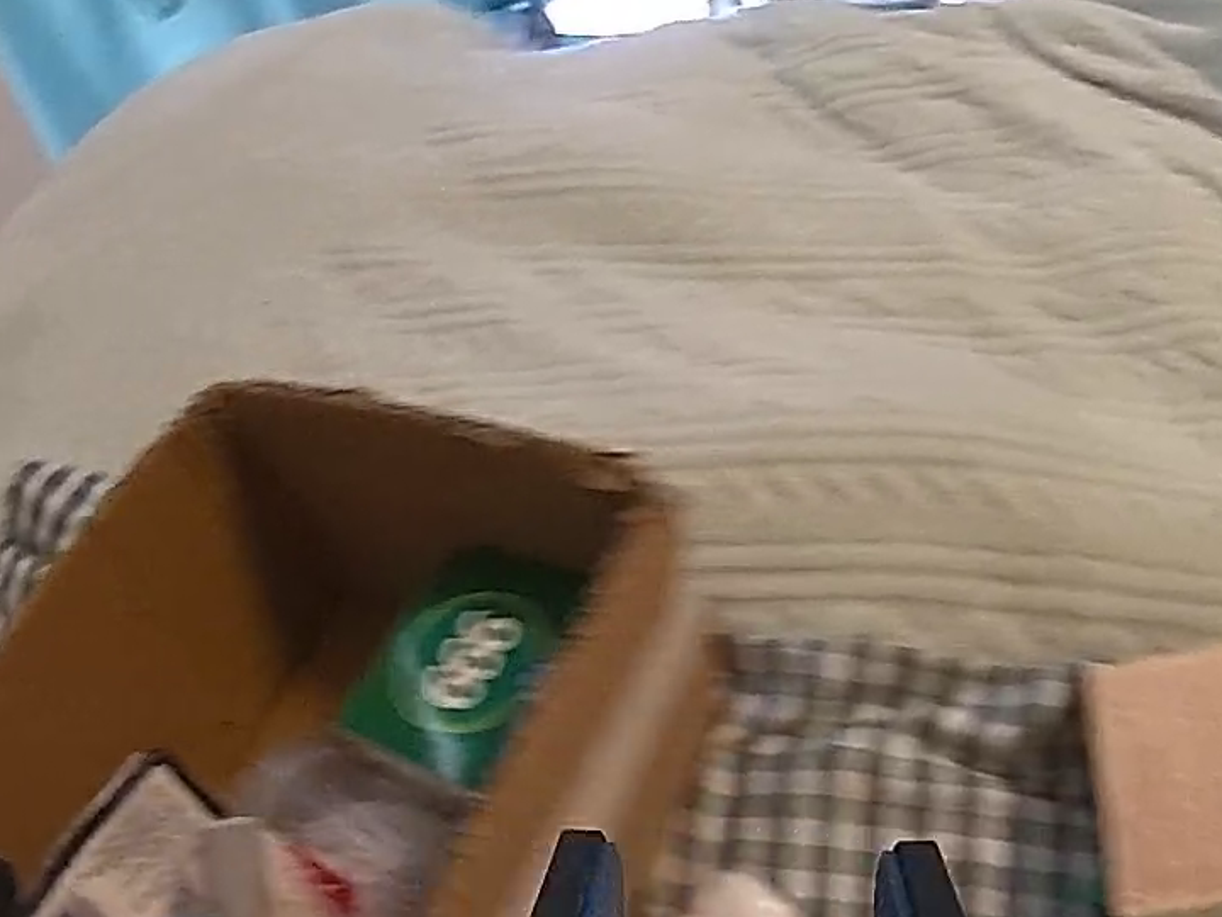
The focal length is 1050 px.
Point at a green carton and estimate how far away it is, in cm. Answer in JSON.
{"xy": [460, 663], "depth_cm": 36.3}
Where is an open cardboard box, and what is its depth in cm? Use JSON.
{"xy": [106, 627], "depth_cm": 36.1}
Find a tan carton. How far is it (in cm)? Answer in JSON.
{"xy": [1209, 797], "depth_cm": 34.3}
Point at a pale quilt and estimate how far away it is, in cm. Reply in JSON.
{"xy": [1007, 272], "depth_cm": 54.7}
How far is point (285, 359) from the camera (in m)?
0.539
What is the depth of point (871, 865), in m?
0.387
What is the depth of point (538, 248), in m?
0.578
